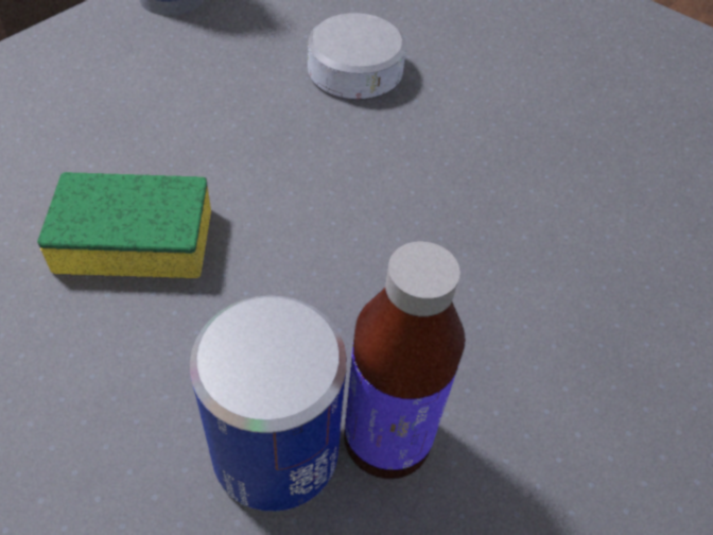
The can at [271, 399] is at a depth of 12.7 in.
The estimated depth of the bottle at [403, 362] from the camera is 12.7 in.
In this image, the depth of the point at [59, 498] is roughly 15.6 in.
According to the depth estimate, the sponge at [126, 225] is 18.8 in from the camera.
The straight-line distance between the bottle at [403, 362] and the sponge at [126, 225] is 9.7 in.
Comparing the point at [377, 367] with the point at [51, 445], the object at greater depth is the point at [51, 445].
